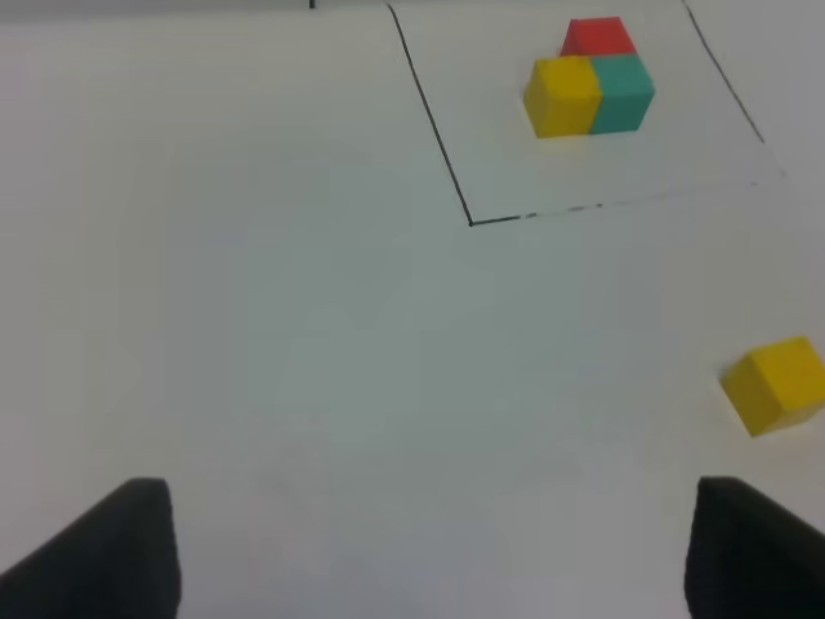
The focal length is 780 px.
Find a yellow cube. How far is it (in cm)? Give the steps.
Pixel: (775, 387)
Endpoints: (757, 348), (800, 422)
Size in pixels = √((800 − 757)² + (422 − 348)²) = 86 px
Real size ≈ 5.0 cm
Depth = focal length × real size / size in pixels = 780 × 5.0 / 86 = 45.3 cm
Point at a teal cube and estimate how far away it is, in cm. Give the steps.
Pixel: (625, 83)
Endpoints: (622, 56), (622, 130)
Size in pixels = 130 − 56 = 74 px
Real size ≈ 5.0 cm
Depth = focal length × real size / size in pixels = 780 × 5.0 / 74 = 52.7 cm
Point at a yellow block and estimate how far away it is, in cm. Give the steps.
Pixel: (562, 96)
Endpoints: (559, 56), (567, 135)
Size in pixels = √((567 − 559)² + (135 − 56)²) = 79 px
Real size ≈ 5.2 cm
Depth = focal length × real size / size in pixels = 780 × 5.2 / 79 = 51.3 cm
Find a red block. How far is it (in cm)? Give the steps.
Pixel: (602, 35)
Endpoints: (566, 36), (629, 36)
Size in pixels = 629 − 566 = 63 px
Real size ≈ 4.4 cm
Depth = focal length × real size / size in pixels = 780 × 4.4 / 63 = 54.5 cm
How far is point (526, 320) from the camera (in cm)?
47.1
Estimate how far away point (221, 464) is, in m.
0.406
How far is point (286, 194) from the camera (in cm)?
49.8
